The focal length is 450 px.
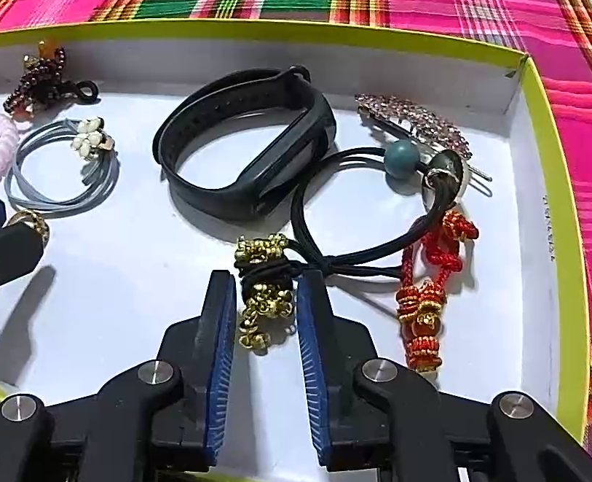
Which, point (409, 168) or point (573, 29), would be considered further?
point (573, 29)

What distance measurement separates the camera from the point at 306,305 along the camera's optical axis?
0.363ft

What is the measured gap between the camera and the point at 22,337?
133 millimetres

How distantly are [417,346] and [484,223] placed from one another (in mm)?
55

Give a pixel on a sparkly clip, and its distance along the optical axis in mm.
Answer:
(412,125), 163 mm

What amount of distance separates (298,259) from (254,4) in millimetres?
156

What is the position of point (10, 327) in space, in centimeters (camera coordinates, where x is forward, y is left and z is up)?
(13.5, 10.0, -3.5)

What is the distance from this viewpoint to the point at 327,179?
0.158 metres

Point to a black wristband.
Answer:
(245,151)

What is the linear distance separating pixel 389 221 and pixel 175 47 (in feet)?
0.374

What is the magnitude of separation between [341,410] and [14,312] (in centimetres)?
12.4

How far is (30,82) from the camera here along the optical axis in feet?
0.577

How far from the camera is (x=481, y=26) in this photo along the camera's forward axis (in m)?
0.203

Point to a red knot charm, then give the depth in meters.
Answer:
[434,289], 0.126 meters

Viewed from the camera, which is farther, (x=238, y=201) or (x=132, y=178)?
(x=132, y=178)

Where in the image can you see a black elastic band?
(361,209)

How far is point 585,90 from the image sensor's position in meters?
0.176

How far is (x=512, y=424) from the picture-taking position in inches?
2.67

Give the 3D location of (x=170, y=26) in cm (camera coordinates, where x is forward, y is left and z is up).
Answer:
(16.7, 5.2, 8.9)

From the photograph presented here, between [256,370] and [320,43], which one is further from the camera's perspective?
[320,43]

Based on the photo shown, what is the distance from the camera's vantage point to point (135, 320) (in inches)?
5.38
